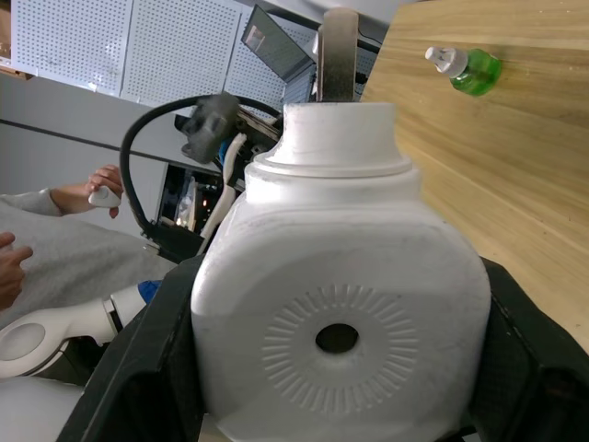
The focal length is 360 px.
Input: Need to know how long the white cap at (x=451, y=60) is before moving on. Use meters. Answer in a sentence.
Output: The span of the white cap at (x=451, y=60) along its longest direction is 0.045 meters.
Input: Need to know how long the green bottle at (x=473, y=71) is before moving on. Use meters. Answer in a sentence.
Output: The span of the green bottle at (x=473, y=71) along its longest direction is 0.081 meters.
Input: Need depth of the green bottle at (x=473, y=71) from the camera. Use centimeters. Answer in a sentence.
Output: The green bottle at (x=473, y=71) sits 37.8 centimeters from the camera.
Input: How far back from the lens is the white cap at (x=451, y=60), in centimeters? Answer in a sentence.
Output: The white cap at (x=451, y=60) sits 37.4 centimeters from the camera.
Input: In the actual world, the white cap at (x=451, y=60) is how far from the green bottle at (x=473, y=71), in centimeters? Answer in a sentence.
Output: The vector from the white cap at (x=451, y=60) to the green bottle at (x=473, y=71) has a length of 2.7 centimeters.
